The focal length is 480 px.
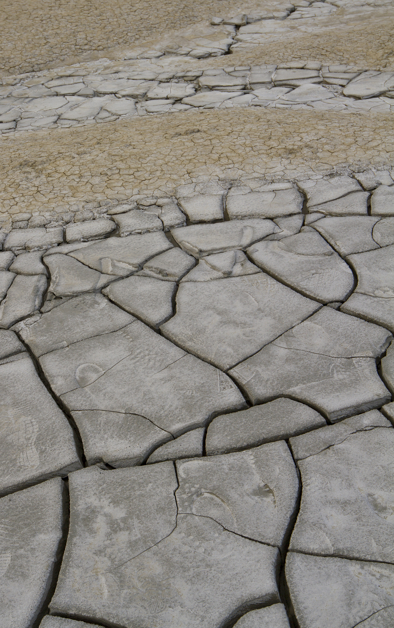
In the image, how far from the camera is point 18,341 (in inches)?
75.4

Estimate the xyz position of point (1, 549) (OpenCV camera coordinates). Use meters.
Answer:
(-0.52, 0.62, 1.26)

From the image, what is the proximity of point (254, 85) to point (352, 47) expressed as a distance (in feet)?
3.90

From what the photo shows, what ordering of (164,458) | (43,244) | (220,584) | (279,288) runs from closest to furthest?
(220,584) < (164,458) < (279,288) < (43,244)

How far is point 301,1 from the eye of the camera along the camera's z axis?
615cm

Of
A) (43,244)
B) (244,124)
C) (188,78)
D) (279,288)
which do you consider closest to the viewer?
(279,288)

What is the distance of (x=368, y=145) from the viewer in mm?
2980

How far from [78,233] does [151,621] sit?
1892mm

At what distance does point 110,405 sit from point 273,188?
167 cm

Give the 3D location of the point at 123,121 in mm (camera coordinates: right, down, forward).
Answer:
(-565, -1469, 3664)

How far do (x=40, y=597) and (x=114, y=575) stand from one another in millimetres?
181

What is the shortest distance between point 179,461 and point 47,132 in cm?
310

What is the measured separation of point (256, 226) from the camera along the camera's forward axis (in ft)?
7.99

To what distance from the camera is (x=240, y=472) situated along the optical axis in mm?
1386

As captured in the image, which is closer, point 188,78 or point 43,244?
point 43,244

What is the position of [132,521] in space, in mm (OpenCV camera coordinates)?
(-174, 561, 1298)

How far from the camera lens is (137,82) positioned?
4.46m

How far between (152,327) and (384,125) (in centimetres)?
228

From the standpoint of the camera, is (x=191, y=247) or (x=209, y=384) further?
(x=191, y=247)

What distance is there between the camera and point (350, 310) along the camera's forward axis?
6.23ft

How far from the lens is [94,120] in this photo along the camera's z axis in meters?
3.85

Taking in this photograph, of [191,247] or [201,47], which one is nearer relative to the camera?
[191,247]

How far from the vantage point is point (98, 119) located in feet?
12.7
